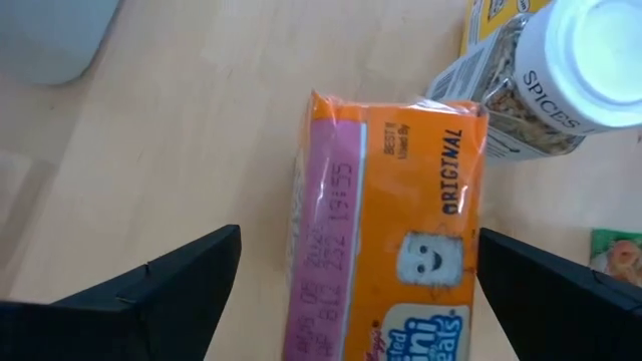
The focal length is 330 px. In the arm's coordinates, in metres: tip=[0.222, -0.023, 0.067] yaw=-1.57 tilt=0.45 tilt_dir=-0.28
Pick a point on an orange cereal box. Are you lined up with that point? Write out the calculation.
Orange cereal box: pixel (382, 250)
Going straight down, the gripper lands at: (354, 240)
Gap right in the picture ≈ -0.005 m, ignoring height (the point only appears right of the landing spot because of the viewpoint)
Gap up in the picture ≈ 0.003 m
Picture right, in the arm's axes = (cos(yaw), sin(yaw)) = (cos(-1.57), sin(-1.57)) = (0.001, -1.000)
Picture up, in the arm's axes = (-sin(yaw), cos(yaw)) = (1.000, 0.001)
Move = gap right * picture right + gap up * picture up = -0.005 * (0.001, -1.000) + 0.003 * (1.000, 0.001) = (0.003, 0.005) m
Target = tip + move = (0.222, -0.023) + (0.003, 0.005) = (0.225, -0.018) m
Distance to move = sqrt(0.003^2 + 0.005^2) = 0.006 m
Lined up (within 0.02 m)? 0.006 < 0.02, so yes
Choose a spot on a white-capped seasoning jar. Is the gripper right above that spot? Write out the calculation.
White-capped seasoning jar: pixel (552, 73)
Going straight down, the gripper lands at: (354, 240)
Gap right in the picture ≈ 0.050 m
Gap up in the picture ≈ 0.047 m
Picture right, in the arm's axes = (cos(yaw), sin(yaw)) = (cos(-1.57), sin(-1.57)) = (0.001, -1.000)
Picture up, in the arm's axes = (-sin(yaw), cos(yaw)) = (1.000, 0.001)
Move = gap right * picture right + gap up * picture up = 0.050 * (0.001, -1.000) + 0.047 * (1.000, 0.001) = (0.047, -0.050) m
Target = tip + move = (0.222, -0.023) + (0.047, -0.050) = (0.269, -0.073) m
Distance to move = sqrt(0.047^2 + (-0.050)^2) = 0.069 m
Lined up (within 0.02 m)? 0.069 >= 0.02, so no
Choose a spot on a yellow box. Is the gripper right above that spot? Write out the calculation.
Yellow box: pixel (479, 15)
Going straight down, the gripper lands at: (354, 240)
Gap right in the picture ≈ 0.084 m
Gap up in the picture ≈ 0.117 m
Picture right, in the arm's axes = (cos(yaw), sin(yaw)) = (cos(-1.57), sin(-1.57)) = (0.001, -1.000)
Picture up, in the arm's axes = (-sin(yaw), cos(yaw)) = (1.000, 0.001)
Move = gap right * picture right + gap up * picture up = 0.084 * (0.001, -1.000) + 0.117 * (1.000, 0.001) = (0.117, -0.084) m
Target = tip + move = (0.222, -0.023) + (0.117, -0.084) = (0.339, -0.107) m
Distance to move = sqrt(0.117^2 + (-0.084)^2) = 0.144 m
Lined up (within 0.02 m)? 0.144 >= 0.02, so no
